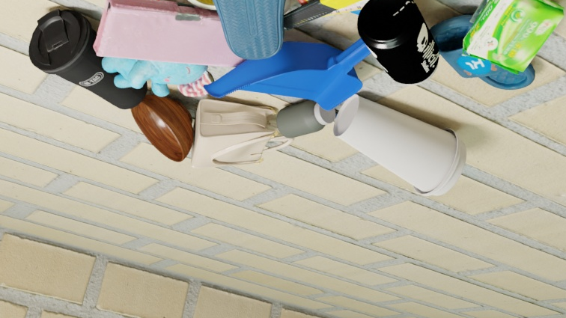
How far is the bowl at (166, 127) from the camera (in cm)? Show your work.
Edges: (142, 99), (189, 151)
Actual size across the line of sight ≈ 13.5 cm
Size in the image = √((189 − 142)² + (151 − 99)²) = 70 px
Focal length ≈ 690 px
Depth = focal length × actual size ÷ size in the image = 690 × 13.5 ÷ 70 = 133.1 cm
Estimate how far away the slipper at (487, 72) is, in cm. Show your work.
Edges: (440, 21), (520, 89)
Actual size across the line of sight ≈ 15.1 cm
Size in the image = √((520 − 440)² + (89 − 21)²) = 105 px
Depth = focal length × actual size ÷ size in the image = 690 × 15.1 ÷ 105 = 99.2 cm
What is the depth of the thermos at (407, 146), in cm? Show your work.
Edges: (343, 102), (457, 180)
Actual size across the line of sight ≈ 24.6 cm
Size in the image = √((457 − 343)² + (180 − 102)²) = 138 px
Depth = focal length × actual size ÷ size in the image = 690 × 24.6 ÷ 138 = 123.0 cm
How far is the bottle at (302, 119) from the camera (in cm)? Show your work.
Edges: (276, 127), (335, 111)
Actual size across the line of sight ≈ 11.0 cm
Size in the image = √((335 − 276)² + (127 − 111)²) = 61 px
Depth = focal length × actual size ÷ size in the image = 690 × 11.0 ÷ 61 = 124.4 cm
